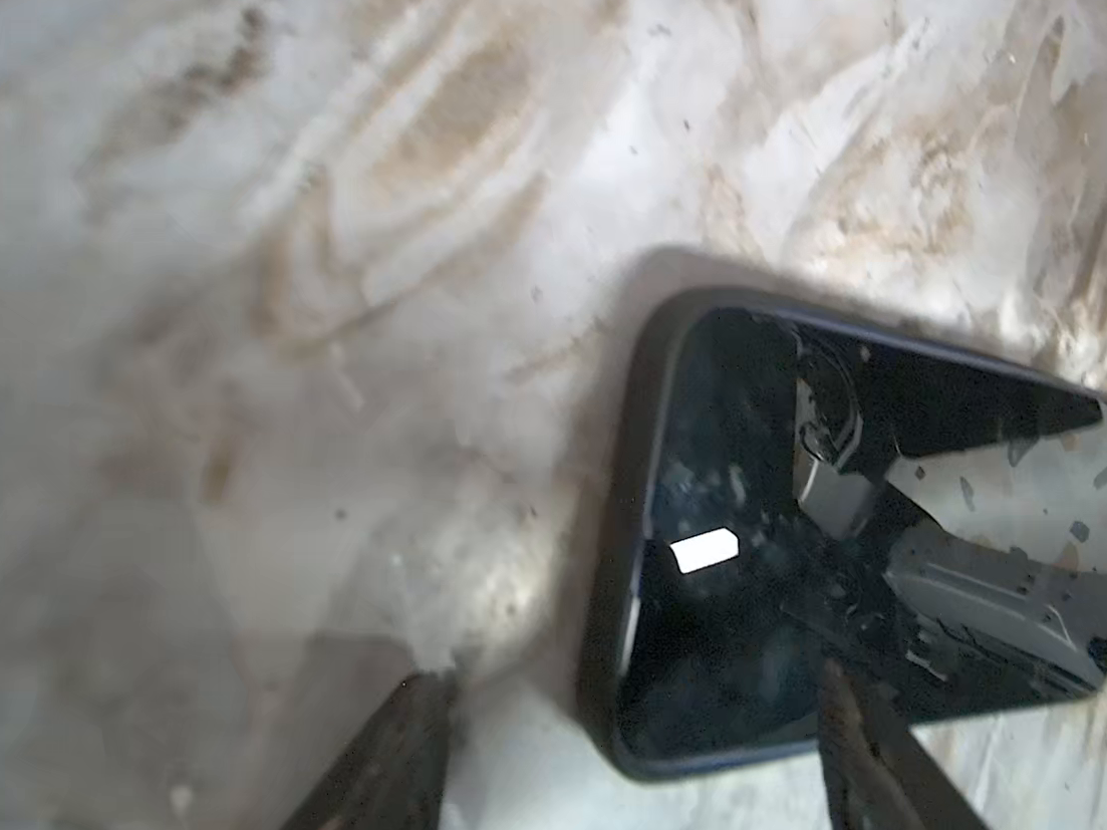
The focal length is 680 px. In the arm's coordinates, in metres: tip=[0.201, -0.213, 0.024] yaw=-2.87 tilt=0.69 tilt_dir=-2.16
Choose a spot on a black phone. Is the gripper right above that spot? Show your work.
Black phone: at (871, 505)
Going straight down, the gripper lands at: (596, 691)
Gap right in the picture ≈ 0.056 m
Gap up in the picture ≈ 0.019 m
Picture right, in the arm's axes = (cos(yaw), sin(yaw)) = (cos(-2.87), sin(-2.87)) = (-0.963, -0.268)
Picture up, in the arm's axes = (-sin(yaw), cos(yaw)) = (0.268, -0.963)
Move = gap right × picture right + gap up × picture up = 0.056 × (-0.963, -0.268) + 0.019 × (0.268, -0.963) = (-0.049, -0.033) m
Goal = tip + move = (0.201, -0.213) + (-0.049, -0.033) = (0.152, -0.246) m
Length of the move = √((-0.049)² + (-0.033)²) = 0.059 m
Lined up (within 0.02 m)? 0.059 ≥ 0.02, so no
